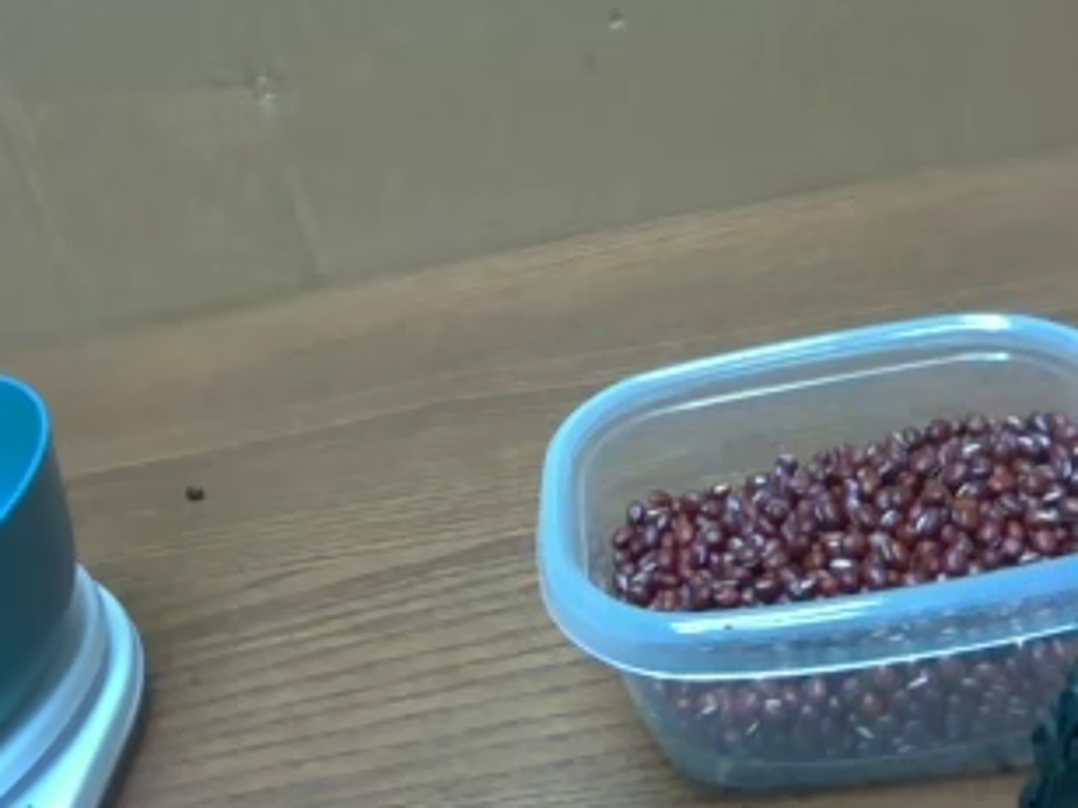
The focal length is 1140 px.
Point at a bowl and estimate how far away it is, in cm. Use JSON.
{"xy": [862, 687], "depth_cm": 25.4}
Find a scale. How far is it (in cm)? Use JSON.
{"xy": [22, 795], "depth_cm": 31.4}
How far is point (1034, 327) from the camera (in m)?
0.320
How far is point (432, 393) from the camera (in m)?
0.511
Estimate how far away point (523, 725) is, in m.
0.328
